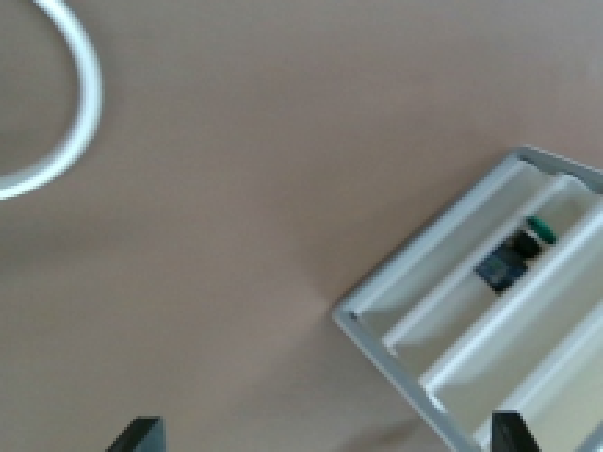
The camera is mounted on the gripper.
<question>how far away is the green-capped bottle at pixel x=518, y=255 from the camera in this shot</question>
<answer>52.1 centimetres.</answer>
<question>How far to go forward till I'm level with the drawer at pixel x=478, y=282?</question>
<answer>36.5 centimetres.</answer>
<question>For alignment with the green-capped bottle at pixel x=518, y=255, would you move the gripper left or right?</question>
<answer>Right.</answer>
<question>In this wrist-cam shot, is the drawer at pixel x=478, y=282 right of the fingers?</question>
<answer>Yes.</answer>
